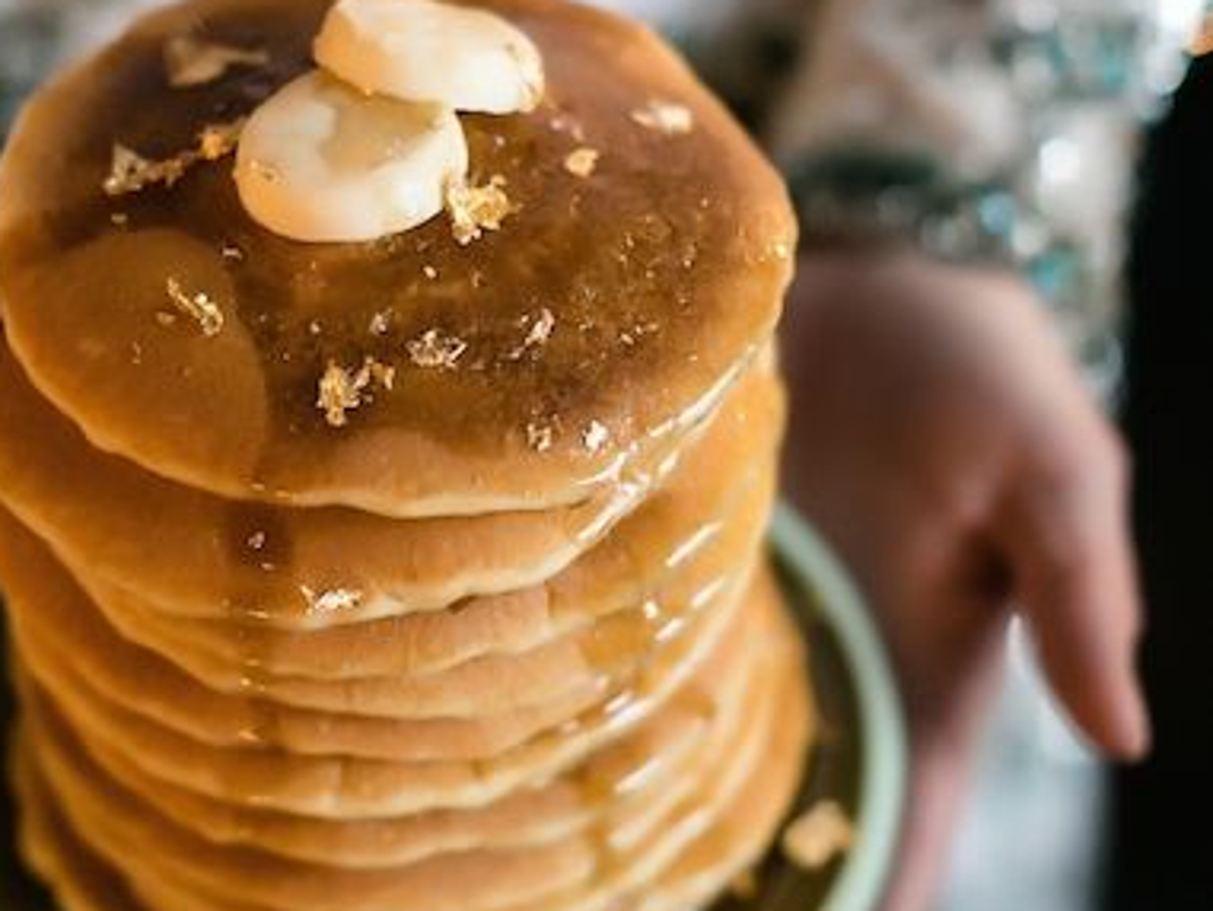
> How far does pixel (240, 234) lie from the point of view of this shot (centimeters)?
Close to 52.8 cm.
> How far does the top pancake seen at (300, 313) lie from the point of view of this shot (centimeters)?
Close to 51.9 cm.
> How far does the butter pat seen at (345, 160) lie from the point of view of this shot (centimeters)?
Close to 51.9 cm.
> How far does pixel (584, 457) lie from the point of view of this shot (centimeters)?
Close to 50.6 cm.
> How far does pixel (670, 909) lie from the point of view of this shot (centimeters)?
Close to 59.7 cm.
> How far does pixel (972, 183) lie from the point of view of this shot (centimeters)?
Close to 73.7 cm.
